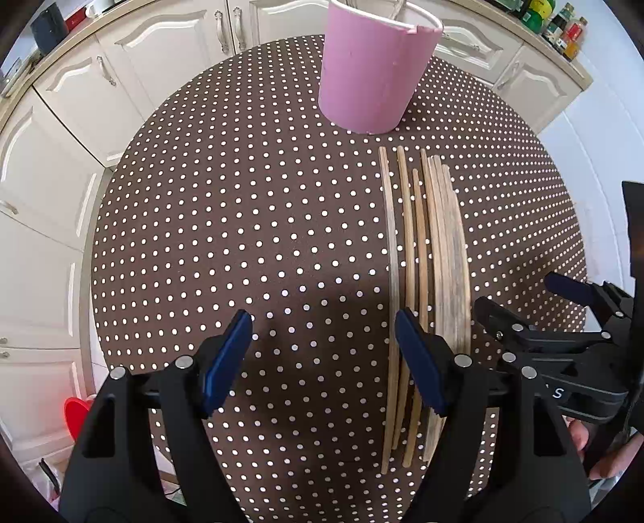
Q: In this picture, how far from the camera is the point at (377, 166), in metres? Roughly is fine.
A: about 0.19 metres
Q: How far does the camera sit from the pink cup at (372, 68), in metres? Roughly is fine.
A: about 0.13 metres
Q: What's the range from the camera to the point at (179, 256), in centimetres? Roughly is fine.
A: about 15 centimetres
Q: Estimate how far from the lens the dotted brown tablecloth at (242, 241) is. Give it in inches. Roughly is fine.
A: about 6 inches
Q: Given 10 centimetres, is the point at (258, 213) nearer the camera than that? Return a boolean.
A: false
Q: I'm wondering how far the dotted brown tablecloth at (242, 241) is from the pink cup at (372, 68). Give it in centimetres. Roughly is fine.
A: about 15 centimetres
